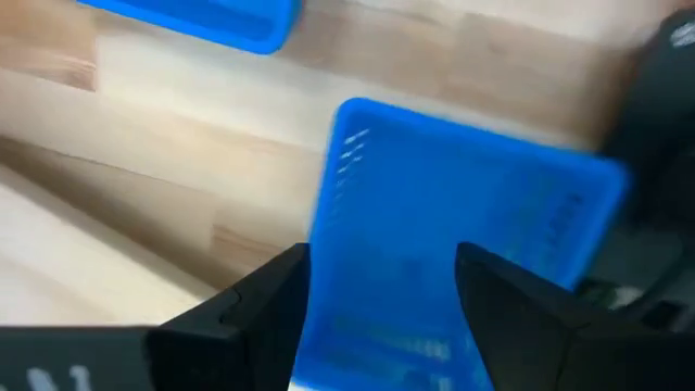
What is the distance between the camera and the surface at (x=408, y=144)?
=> The distance between the lens and the surface at (x=408, y=144) is 0.194 meters.
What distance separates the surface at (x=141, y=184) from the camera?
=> The distance from the camera to the surface at (x=141, y=184) is 0.229 meters.
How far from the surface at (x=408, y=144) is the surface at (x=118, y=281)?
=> The direct distance between the surface at (x=118, y=281) and the surface at (x=408, y=144) works out to 0.191 meters.
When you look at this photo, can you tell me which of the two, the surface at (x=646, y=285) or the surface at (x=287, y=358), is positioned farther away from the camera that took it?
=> Comparing the surface at (x=287, y=358) and the surface at (x=646, y=285), the more distant object is the surface at (x=646, y=285).
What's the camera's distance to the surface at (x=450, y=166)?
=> The surface at (x=450, y=166) is at a depth of 0.195 meters.
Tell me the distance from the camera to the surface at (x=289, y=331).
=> The distance from the camera to the surface at (x=289, y=331) comes out to 0.081 meters.
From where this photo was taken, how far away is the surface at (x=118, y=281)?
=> The distance from the camera to the surface at (x=118, y=281) is 0.211 meters.
